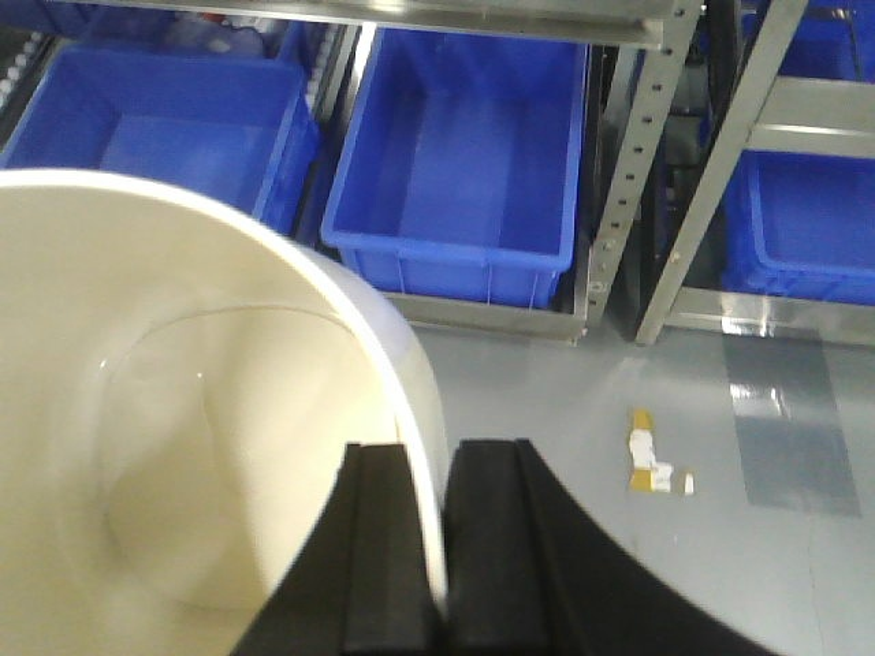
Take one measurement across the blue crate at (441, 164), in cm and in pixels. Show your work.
Actual span ≈ 35.7 cm
Edge pixels: (341, 154), (577, 178)
Apparent span = √((577 - 341)² + (178 - 154)²) = 237 px
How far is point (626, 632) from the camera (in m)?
0.065
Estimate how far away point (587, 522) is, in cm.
8.4
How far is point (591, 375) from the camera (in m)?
1.119
